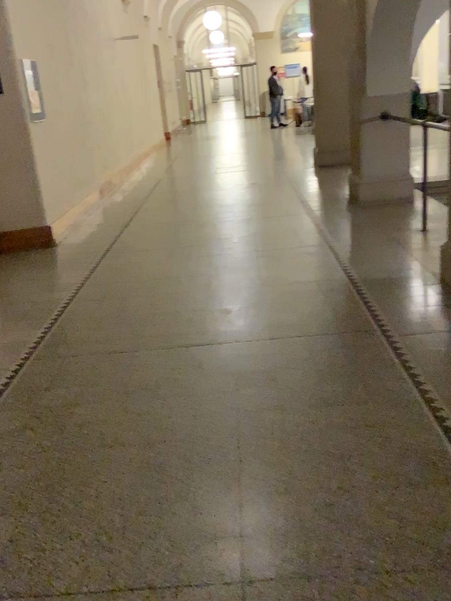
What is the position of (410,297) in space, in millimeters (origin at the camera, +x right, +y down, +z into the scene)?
(1181, -19, 3996)

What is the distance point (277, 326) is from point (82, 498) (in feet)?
5.71

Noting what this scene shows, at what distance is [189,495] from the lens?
230cm

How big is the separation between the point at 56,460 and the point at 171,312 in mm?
1688

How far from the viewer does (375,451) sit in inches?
96.7

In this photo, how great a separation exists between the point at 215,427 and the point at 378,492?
780mm

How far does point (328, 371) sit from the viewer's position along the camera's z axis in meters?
3.14

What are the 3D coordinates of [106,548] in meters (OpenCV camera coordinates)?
(-0.39, 0.81, 2.09)

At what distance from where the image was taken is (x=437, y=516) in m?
2.08

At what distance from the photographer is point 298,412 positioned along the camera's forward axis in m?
2.79

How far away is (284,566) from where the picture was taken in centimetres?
194

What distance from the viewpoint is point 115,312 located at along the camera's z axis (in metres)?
4.25

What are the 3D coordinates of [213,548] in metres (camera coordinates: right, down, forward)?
(-0.04, 0.79, 2.04)

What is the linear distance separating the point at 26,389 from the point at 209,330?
1.12m

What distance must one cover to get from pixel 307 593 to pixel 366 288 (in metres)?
2.66

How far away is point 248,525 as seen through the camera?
6.99ft

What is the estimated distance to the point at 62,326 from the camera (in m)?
4.08
